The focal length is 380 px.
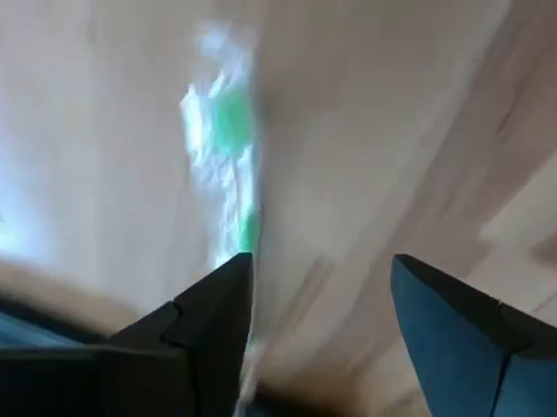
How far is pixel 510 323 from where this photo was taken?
65 millimetres

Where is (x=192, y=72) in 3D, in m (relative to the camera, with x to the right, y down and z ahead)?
(-0.034, -0.053, 0.148)

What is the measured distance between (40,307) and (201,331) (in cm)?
32.0

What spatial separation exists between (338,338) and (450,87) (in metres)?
0.167

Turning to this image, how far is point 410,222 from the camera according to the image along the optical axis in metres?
0.167

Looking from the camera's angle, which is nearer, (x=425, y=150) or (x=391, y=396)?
(x=425, y=150)

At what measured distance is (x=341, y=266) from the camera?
7.69 inches

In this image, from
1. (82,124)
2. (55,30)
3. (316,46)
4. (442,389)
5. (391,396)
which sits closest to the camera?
(442,389)

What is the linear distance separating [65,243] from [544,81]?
267mm

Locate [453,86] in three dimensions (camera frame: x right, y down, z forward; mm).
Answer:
(60, -42, 127)

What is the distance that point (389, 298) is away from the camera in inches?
7.94

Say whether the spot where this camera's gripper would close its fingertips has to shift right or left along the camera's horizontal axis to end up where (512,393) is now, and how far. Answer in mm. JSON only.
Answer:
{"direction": "right", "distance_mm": 23}

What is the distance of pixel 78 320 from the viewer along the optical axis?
314mm

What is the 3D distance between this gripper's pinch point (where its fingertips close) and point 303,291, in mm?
110

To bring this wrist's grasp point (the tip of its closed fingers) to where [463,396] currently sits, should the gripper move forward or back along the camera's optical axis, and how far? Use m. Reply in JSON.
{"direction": "back", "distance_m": 0.040}

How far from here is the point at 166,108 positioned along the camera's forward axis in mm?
161

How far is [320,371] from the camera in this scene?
0.874 ft

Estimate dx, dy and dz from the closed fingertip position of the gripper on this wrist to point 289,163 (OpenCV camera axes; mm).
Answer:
(-8, -39, 55)

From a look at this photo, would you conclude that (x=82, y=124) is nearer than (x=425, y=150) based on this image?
No

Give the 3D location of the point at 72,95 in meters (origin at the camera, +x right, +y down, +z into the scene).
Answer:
(-0.092, -0.051, 0.170)

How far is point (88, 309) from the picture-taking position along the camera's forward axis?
29.7 centimetres

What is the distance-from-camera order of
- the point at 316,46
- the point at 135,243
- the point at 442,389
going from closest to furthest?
the point at 442,389 → the point at 316,46 → the point at 135,243

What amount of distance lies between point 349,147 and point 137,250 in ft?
0.492

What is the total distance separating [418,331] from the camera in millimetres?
87

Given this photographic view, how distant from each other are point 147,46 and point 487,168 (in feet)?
0.456
